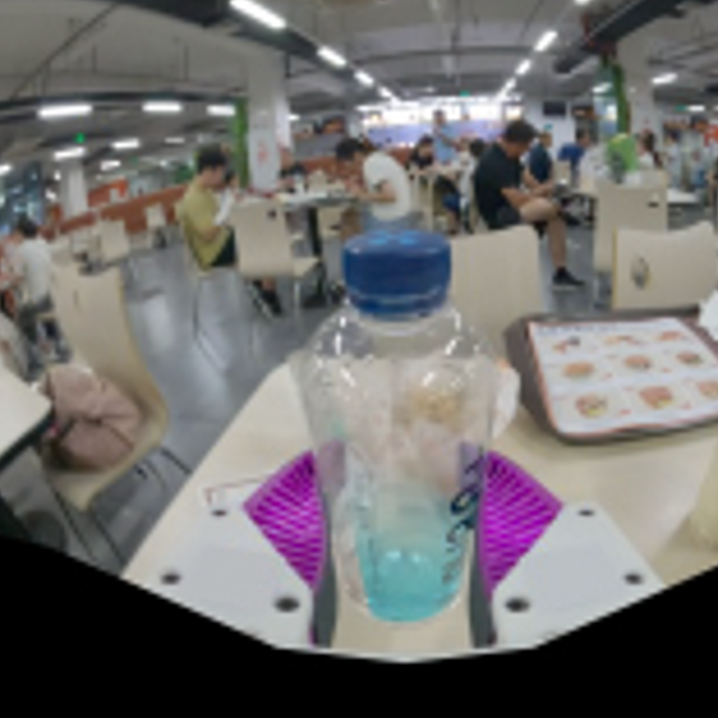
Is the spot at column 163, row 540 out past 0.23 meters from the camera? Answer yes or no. yes
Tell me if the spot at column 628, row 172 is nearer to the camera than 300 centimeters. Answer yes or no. yes
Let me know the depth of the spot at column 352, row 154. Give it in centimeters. approximately 245.6 centimeters
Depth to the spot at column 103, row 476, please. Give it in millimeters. approximately 834 millimeters
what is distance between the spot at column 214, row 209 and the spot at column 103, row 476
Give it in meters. approximately 2.049 meters
